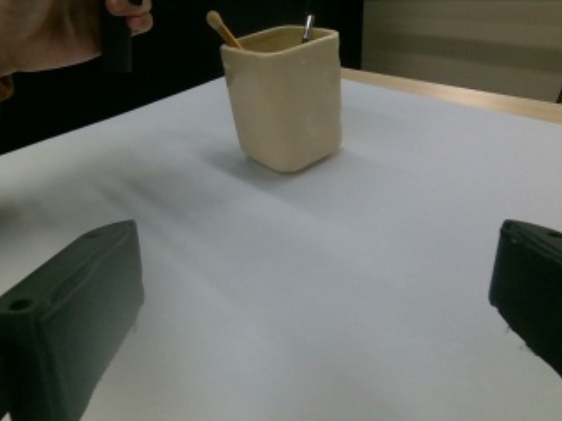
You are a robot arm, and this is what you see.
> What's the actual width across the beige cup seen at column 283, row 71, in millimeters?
Somewhere near 97 millimeters.
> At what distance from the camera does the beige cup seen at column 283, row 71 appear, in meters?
Maybe 0.293 meters.
